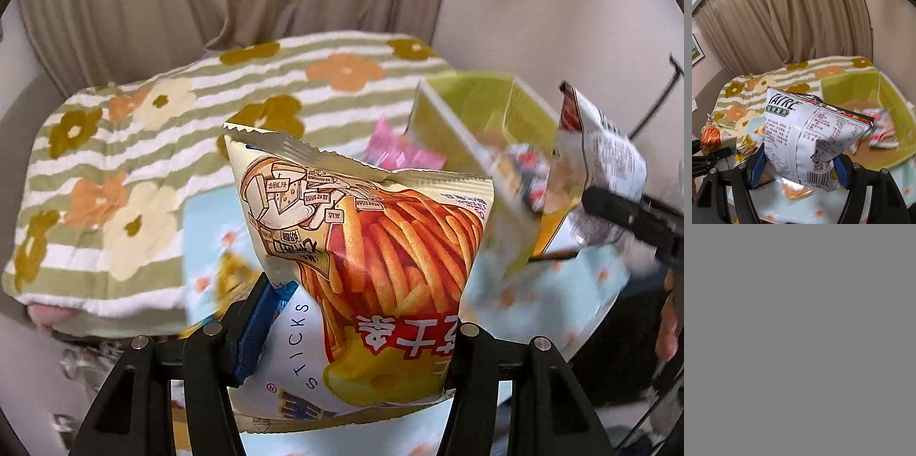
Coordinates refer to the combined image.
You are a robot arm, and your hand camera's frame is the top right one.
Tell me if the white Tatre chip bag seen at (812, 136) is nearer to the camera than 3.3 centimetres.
Nope.
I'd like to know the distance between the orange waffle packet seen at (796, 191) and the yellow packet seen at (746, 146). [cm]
24.7 centimetres.
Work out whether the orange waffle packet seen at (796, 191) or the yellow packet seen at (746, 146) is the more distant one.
The yellow packet.
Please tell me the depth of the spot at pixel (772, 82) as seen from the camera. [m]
1.097 metres.
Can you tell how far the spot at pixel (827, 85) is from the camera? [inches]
14.2 inches.
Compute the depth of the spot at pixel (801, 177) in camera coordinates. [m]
0.091 metres.
